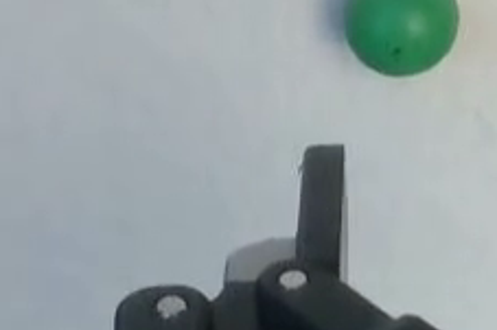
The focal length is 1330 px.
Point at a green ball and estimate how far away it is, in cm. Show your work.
Position in the image: (401, 7)
Edge pixels: (344, 17), (458, 17)
Apparent size = 458 - 344 = 114 px
Actual size: about 4.3 cm
Distance from the camera = focal length * actual size / apparent size = 1330 * 4.3 / 114 = 50.2 cm
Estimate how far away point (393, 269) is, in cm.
62.6
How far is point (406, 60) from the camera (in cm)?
50.3
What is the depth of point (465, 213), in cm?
60.2
